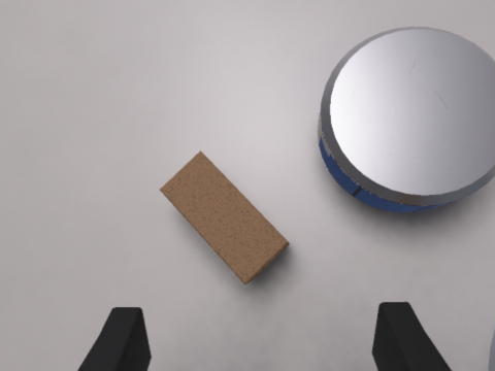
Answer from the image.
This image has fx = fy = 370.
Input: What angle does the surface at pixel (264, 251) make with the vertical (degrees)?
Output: 90
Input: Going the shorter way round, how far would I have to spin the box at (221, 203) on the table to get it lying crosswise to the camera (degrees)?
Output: 47
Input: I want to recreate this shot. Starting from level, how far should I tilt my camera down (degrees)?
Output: 77
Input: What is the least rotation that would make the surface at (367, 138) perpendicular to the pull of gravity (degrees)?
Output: 0
